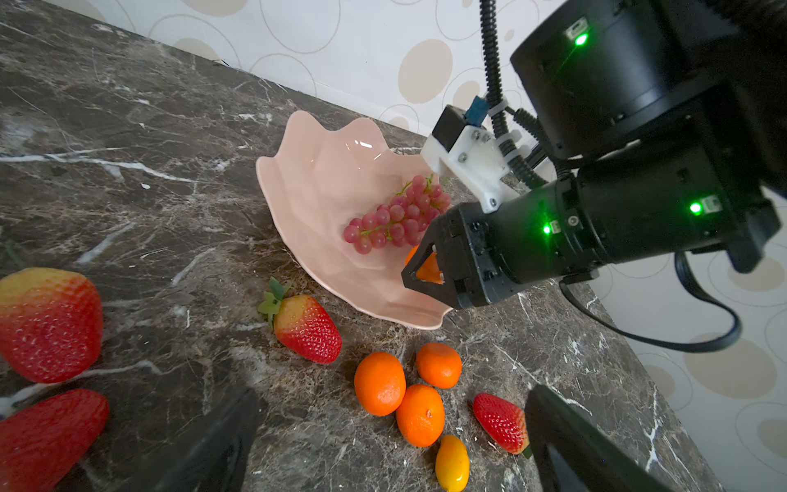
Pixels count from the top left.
Q: Swiping on a touchscreen showing this image from the long strawberry seen at 72,411 straight over to the pale-tipped strawberry seen at 304,329, would the swipe go left or right?
A: right
Q: Would pulling the pale-tipped strawberry seen at 304,329 toward the long strawberry seen at 72,411 mean dragging it to the left in the image?
A: yes
Q: If you swept your eyes down from the top edge of the picture, which of the pale-tipped strawberry seen at 304,329 or the long strawberry seen at 72,411 would you come to first?
A: the pale-tipped strawberry
Q: If the gripper traveled in a straight line from the camera to each object, which trip would be longer, the long strawberry seen at 72,411 or the pale-tipped strawberry seen at 304,329?
A: the pale-tipped strawberry
